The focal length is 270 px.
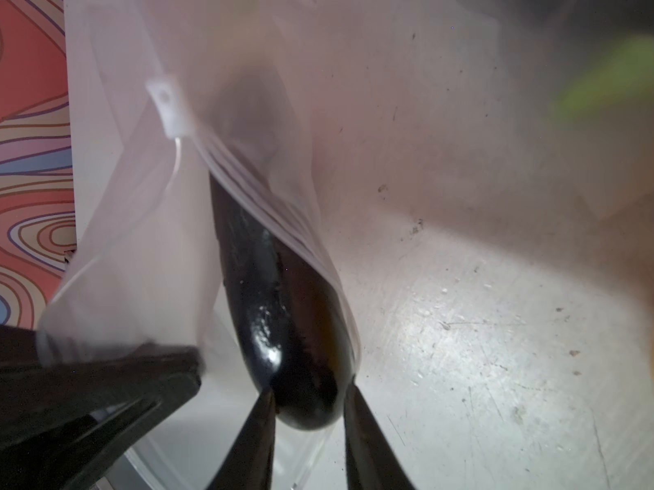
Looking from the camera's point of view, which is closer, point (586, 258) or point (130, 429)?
point (130, 429)

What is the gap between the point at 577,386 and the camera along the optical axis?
0.141 m

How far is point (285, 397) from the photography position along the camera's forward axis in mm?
90

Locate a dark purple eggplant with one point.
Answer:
(272,297)

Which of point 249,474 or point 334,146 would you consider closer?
point 249,474

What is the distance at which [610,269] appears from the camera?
0.422ft

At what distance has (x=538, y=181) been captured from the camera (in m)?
0.136

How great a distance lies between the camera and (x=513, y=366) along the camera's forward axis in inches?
6.05

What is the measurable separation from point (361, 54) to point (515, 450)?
9.02 inches

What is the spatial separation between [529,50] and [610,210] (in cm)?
7.5

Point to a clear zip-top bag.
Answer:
(136,254)

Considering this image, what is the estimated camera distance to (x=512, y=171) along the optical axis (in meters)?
0.140

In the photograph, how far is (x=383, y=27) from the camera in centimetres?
15.7

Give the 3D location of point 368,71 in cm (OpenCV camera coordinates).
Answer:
(2.4, -9.6, 16.5)

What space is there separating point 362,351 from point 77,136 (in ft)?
1.559

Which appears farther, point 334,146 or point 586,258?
point 334,146

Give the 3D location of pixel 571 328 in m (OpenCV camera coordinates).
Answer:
(0.117, 0.038, 0.139)

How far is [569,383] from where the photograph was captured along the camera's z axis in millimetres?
143

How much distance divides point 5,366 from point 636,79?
23.9 centimetres
